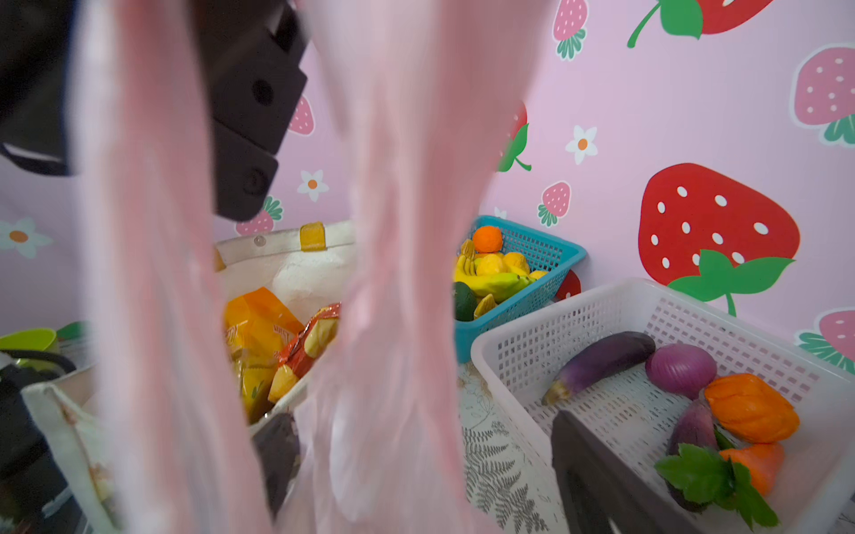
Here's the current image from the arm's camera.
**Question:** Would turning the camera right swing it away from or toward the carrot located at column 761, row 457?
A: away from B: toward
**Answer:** B

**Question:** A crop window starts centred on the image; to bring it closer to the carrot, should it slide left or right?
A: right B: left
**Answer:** A

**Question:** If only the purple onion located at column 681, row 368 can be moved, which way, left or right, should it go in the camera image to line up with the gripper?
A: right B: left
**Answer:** B

